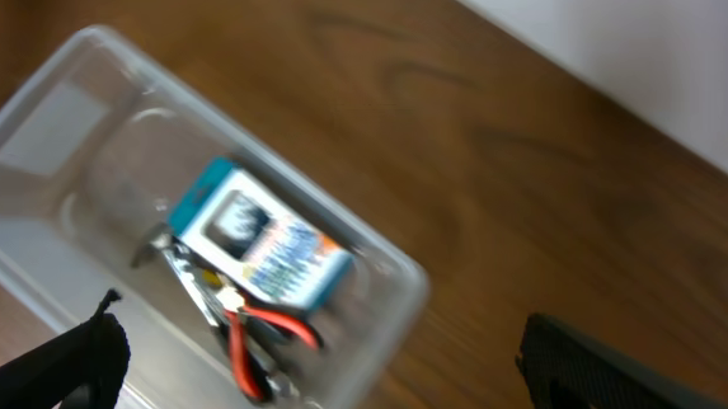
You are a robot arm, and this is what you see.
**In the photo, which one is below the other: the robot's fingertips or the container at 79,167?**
The robot's fingertips appear below the container at 79,167 in the photo.

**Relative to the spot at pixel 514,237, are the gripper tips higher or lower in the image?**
In the image, the gripper tips appear lower than the spot at pixel 514,237.

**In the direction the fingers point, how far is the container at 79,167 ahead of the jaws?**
The container at 79,167 is 299 mm ahead.

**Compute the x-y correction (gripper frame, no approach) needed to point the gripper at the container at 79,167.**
Go 235 mm to the left and 68 mm down.

